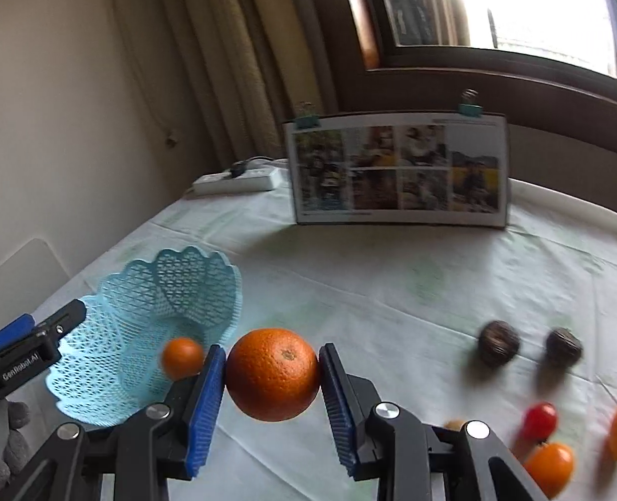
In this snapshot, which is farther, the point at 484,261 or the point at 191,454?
the point at 484,261

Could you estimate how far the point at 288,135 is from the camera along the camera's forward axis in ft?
1.286

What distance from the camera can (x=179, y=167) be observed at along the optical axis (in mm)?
872

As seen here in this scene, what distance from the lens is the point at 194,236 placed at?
45.8cm

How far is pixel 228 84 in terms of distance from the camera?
77.2 centimetres

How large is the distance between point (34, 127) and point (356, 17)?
86.2 cm

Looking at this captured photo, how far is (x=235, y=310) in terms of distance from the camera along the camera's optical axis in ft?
0.754

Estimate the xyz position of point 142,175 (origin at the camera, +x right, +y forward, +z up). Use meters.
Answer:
(-0.477, 0.786, 0.230)

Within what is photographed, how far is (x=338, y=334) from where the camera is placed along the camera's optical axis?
0.856 ft

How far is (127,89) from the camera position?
676mm

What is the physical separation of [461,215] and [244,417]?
33.2 cm

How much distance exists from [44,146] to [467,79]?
1.037m

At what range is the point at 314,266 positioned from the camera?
0.346 m

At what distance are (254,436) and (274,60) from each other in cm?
82.6

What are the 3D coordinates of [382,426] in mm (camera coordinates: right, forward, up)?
(20, 69, -45)

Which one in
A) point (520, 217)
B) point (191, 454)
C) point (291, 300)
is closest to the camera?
point (191, 454)

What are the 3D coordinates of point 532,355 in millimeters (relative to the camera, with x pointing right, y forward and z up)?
(192, 197, -82)

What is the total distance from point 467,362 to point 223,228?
38.1 centimetres

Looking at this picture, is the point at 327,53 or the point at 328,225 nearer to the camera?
the point at 328,225

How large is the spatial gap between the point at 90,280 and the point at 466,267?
0.547m

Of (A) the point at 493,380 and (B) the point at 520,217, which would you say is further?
(B) the point at 520,217

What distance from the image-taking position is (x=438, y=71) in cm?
60.1

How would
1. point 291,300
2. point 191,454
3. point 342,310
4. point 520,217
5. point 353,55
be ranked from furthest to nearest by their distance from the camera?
point 353,55 → point 520,217 → point 291,300 → point 342,310 → point 191,454
